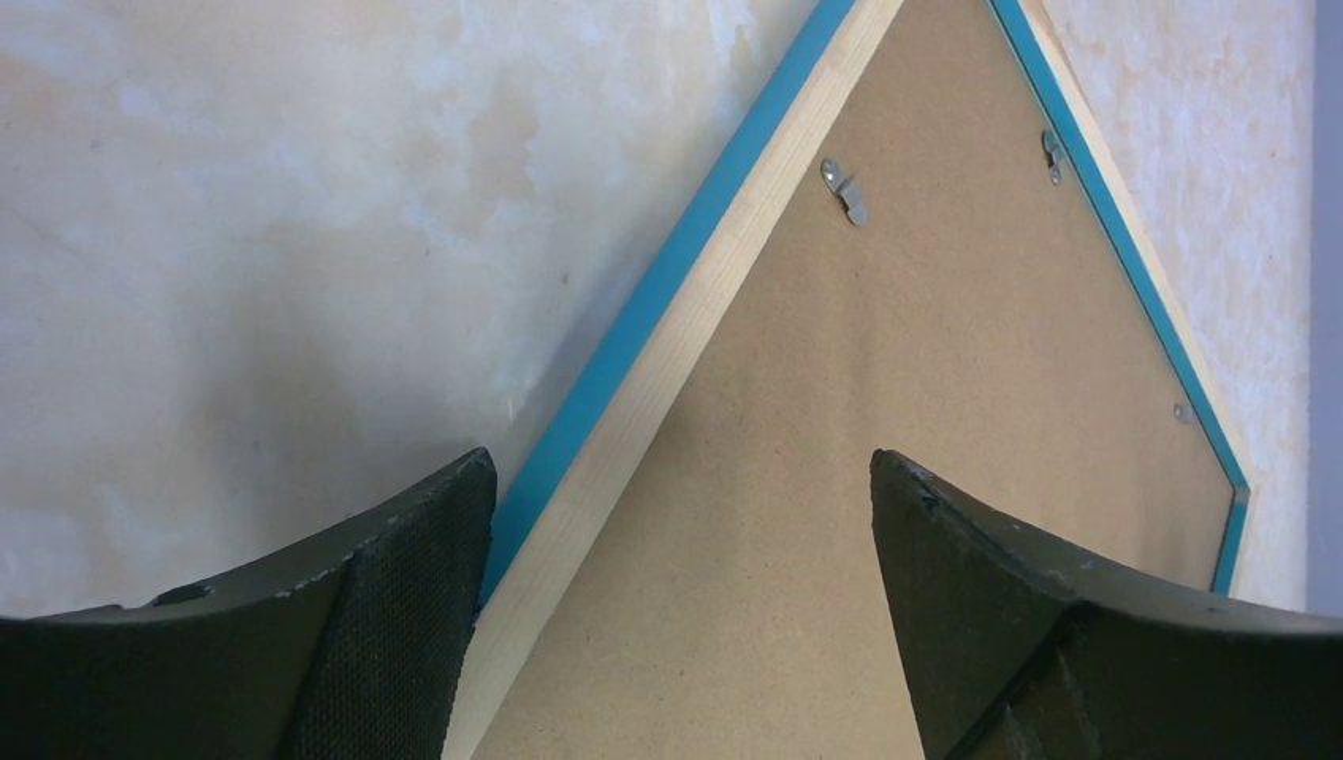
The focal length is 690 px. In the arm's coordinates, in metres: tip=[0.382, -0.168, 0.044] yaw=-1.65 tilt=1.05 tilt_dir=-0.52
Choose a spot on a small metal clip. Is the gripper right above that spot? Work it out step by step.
Small metal clip: at (841, 182)
Where the gripper would land: (640, 463)
Offset right in the picture ≈ 0.077 m
Offset up in the picture ≈ 0.084 m
Picture right, in the arm's axes = (cos(yaw), sin(yaw)) = (cos(-1.65), sin(-1.65)) = (-0.079, -0.997)
Picture up, in the arm's axes = (-sin(yaw), cos(yaw)) = (0.997, -0.079)
Move = offset right × picture right + offset up × picture up = 0.077 × (-0.079, -0.997) + 0.084 × (0.997, -0.079) = (0.078, -0.083) m
New position = tip + move = (0.382, -0.168) + (0.078, -0.083) = (0.460, -0.251) m
Distance to move = √(0.078² + (-0.083)²) = 0.114 m
Lined up (within 0.02 m)? 0.114 ≥ 0.02, so no
